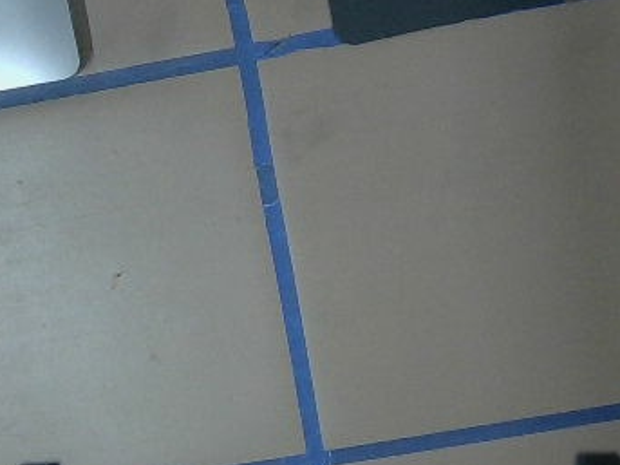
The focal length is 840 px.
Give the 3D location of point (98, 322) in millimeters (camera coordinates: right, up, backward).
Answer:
(-121, -52, -478)

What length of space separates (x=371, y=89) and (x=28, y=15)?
189mm

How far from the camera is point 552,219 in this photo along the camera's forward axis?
477 mm

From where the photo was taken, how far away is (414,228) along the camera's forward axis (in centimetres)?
47.5

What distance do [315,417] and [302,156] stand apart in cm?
15.3

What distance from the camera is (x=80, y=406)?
489 millimetres

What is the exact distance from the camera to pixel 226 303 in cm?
47.9

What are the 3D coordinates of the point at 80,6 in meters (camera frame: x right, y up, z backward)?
(-0.124, 0.122, -0.437)

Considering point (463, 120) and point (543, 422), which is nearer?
point (463, 120)

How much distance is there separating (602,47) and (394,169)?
5.09 inches

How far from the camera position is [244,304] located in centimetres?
48.0

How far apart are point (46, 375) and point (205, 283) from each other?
108 millimetres

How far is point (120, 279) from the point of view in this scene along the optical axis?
473 mm

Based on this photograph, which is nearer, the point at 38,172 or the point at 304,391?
the point at 38,172

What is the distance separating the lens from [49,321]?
477 millimetres

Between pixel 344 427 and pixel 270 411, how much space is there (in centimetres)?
4.4

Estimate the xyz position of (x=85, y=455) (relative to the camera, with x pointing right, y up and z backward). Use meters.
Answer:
(-0.132, -0.131, -0.496)

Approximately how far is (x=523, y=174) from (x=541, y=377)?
11.9cm

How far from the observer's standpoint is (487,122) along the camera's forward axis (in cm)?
46.3

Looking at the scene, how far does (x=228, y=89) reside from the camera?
0.452 metres

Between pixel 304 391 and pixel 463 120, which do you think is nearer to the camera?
pixel 463 120
